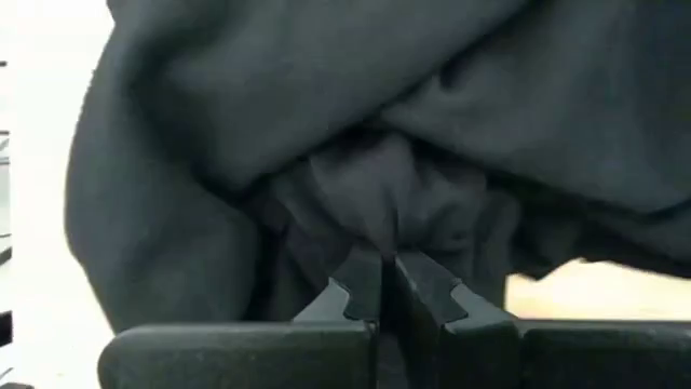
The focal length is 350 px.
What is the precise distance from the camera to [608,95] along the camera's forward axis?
110 millimetres

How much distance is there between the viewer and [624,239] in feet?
0.42

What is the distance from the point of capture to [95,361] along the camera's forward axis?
0.19 meters

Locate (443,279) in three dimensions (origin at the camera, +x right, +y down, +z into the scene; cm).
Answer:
(2.0, 1.8, 7.6)

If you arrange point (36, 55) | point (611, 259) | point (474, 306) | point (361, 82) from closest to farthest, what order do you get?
1. point (474, 306)
2. point (361, 82)
3. point (611, 259)
4. point (36, 55)

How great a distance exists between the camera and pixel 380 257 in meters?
0.09

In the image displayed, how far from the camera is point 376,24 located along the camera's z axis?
4.02 inches

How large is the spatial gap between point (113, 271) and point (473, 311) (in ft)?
0.34

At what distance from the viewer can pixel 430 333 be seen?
0.06 meters

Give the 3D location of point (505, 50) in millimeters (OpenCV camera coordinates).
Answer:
(49, -46, 107)

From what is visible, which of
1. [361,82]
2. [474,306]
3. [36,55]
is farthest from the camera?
[36,55]

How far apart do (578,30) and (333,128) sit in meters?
0.08

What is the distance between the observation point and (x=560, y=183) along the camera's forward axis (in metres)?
0.11

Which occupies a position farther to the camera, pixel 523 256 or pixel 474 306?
pixel 523 256

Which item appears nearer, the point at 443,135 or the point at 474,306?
the point at 474,306

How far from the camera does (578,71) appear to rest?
0.351 ft

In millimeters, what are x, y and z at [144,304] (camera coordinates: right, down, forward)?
(-63, 33, 107)

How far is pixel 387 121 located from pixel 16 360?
0.835ft

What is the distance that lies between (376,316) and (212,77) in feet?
0.29

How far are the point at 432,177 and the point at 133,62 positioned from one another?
9.9cm

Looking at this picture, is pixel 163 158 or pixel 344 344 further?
pixel 163 158

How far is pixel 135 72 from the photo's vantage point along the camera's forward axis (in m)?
0.11

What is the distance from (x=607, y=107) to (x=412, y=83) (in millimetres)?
64
